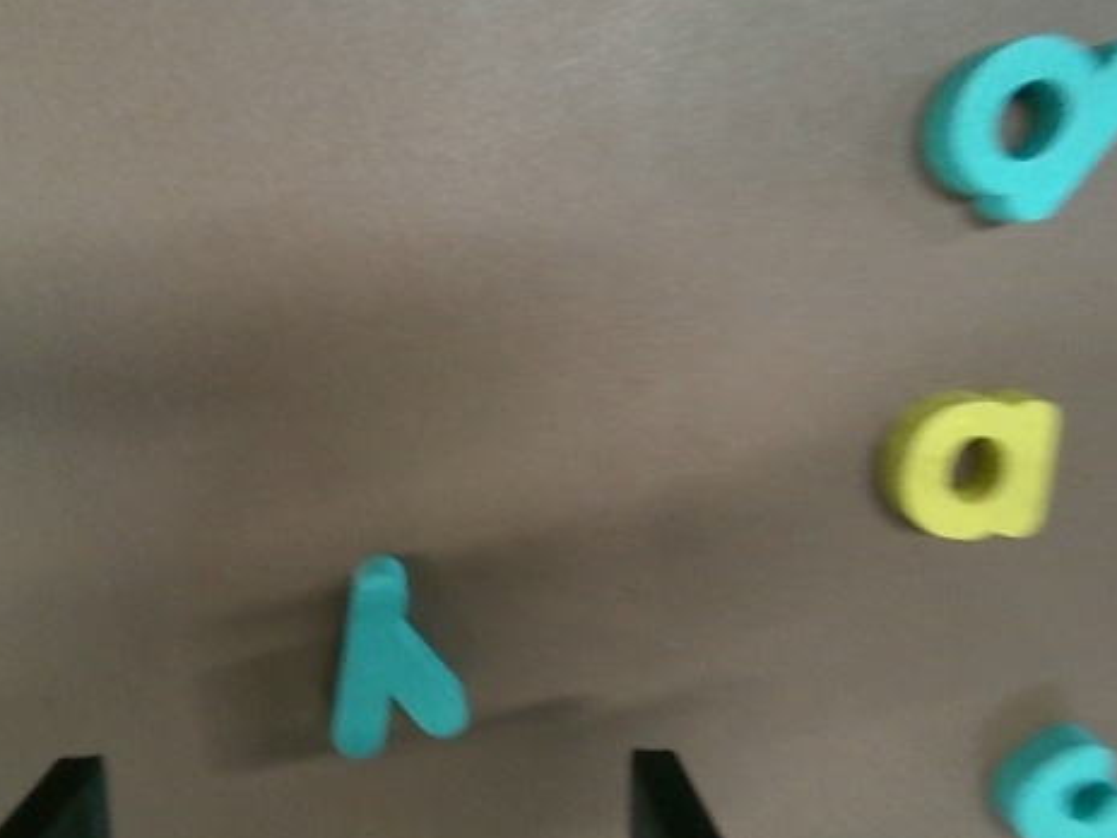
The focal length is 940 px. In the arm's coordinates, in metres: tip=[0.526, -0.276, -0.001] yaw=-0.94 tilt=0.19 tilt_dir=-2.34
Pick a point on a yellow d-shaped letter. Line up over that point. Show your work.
Yellow d-shaped letter: pixel (966, 458)
Going straight down, the gripper lands at: (373, 750)
Error right in the image: about 0.105 m
Error up in the image: about 0.054 m
Image right, in the arm's axes = (cos(yaw), sin(yaw)) = (cos(-0.94), sin(-0.94)) = (0.590, -0.808)
Image up, in the arm's axes = (-sin(yaw), cos(yaw)) = (0.808, 0.590)
Move = error right * image right + error up * image up = 0.105 * (0.590, -0.808) + 0.054 * (0.808, 0.590) = (0.106, -0.053) m
Goal = tip + move = (0.526, -0.276) + (0.106, -0.053) = (0.632, -0.329) m
Distance to move = sqrt(0.106^2 + (-0.053)^2) = 0.119 m
Lined up before moving (within 0.02 m)? 0.119 >= 0.02, so no
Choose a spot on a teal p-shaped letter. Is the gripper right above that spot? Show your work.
Teal p-shaped letter: pixel (1084, 92)
Going straight down, the gripper lands at: (373, 750)
Error right in the image: about 0.112 m
Error up in the image: about 0.113 m
Image right, in the arm's axes = (cos(yaw), sin(yaw)) = (cos(-0.94), sin(-0.94)) = (0.590, -0.808)
Image up, in the arm's axes = (-sin(yaw), cos(yaw)) = (0.808, 0.590)
Move = error right * image right + error up * image up = 0.112 * (0.590, -0.808) + 0.113 * (0.808, 0.590) = (0.157, -0.024) m
Goal = tip + move = (0.526, -0.276) + (0.157, -0.024) = (0.683, -0.300) m
Distance to move = sqrt(0.157^2 + (-0.024)^2) = 0.159 m
Lined up (within 0.02 m)? 0.159 >= 0.02, so no
